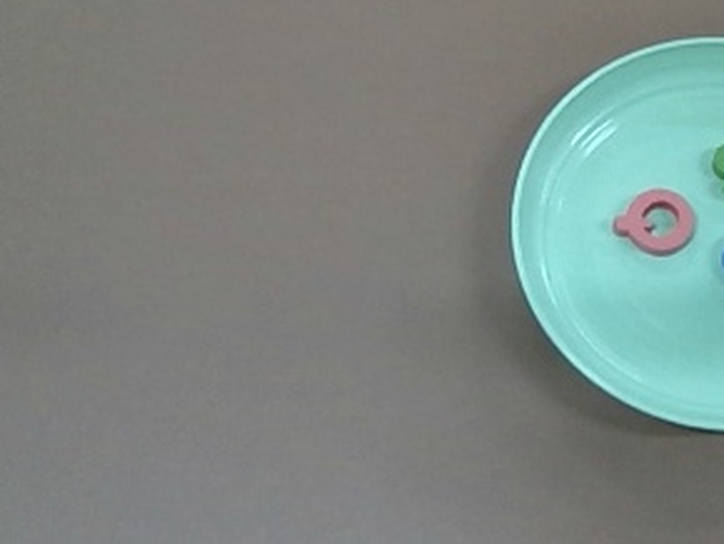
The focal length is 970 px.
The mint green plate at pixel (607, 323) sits 17.5 inches from the camera.
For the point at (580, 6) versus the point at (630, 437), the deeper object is the point at (580, 6).
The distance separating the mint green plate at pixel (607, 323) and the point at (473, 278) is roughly 2.7 inches.
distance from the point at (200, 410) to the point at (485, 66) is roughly 8.9 inches
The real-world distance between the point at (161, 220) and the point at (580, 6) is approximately 9.7 inches.
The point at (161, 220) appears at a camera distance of 20.0 inches.
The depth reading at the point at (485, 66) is 20.0 inches.
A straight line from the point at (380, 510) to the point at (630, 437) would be 4.7 inches long.
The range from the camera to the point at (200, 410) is 18.5 inches.
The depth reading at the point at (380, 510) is 17.3 inches.
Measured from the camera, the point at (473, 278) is 18.4 inches away.
